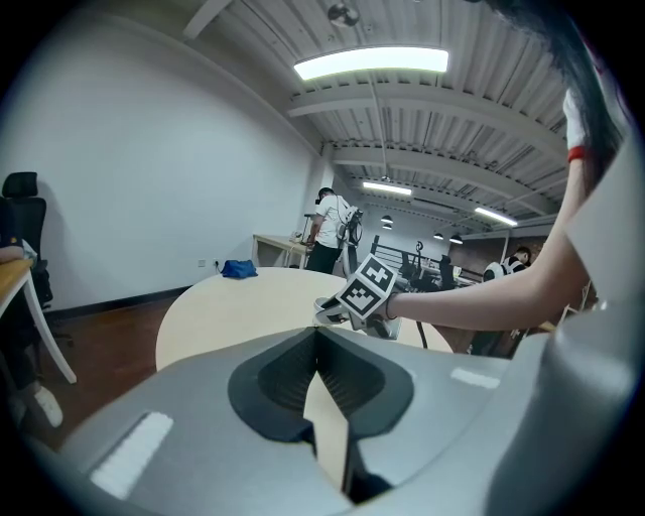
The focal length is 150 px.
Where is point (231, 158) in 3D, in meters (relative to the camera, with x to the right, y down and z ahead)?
(-0.999, -1.113, 1.399)

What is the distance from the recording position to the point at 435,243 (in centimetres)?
381.9

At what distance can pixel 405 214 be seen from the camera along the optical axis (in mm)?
4049

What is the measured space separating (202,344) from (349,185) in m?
4.58

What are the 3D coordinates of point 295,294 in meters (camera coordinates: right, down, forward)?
(-0.101, 0.156, 0.618)

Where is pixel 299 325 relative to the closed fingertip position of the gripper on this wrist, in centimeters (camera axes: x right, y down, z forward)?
(-6.8, 15.0, 32.2)

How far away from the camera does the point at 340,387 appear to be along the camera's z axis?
0.08 m

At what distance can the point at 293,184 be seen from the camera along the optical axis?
244.2cm

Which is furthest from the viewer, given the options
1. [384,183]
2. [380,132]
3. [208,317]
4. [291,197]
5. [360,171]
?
[360,171]

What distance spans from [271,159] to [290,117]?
2.365ft

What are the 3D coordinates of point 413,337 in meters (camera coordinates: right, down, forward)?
(0.336, 0.287, 0.459)

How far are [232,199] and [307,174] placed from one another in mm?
1605

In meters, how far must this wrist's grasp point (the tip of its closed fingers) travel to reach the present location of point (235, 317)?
0.39

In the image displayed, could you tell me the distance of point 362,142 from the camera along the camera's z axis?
7.900ft

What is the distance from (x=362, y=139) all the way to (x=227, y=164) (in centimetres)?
232.2

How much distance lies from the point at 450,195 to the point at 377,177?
6.572ft

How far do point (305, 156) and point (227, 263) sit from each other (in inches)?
102.80

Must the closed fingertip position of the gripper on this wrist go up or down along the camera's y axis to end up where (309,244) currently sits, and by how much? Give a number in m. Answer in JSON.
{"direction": "up", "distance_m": 0.212}

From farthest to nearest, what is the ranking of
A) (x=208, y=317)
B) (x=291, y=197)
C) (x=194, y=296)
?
1. (x=291, y=197)
2. (x=194, y=296)
3. (x=208, y=317)

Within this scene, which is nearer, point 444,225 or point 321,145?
point 321,145

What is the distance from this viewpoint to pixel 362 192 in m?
4.34

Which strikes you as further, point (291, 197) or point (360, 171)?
point (360, 171)

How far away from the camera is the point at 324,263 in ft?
5.81

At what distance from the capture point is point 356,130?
211.6 cm

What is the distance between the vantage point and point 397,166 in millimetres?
2366

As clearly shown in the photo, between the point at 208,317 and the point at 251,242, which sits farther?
the point at 251,242

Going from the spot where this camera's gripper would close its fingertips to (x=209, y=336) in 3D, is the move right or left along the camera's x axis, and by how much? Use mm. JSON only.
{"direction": "left", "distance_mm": 269}
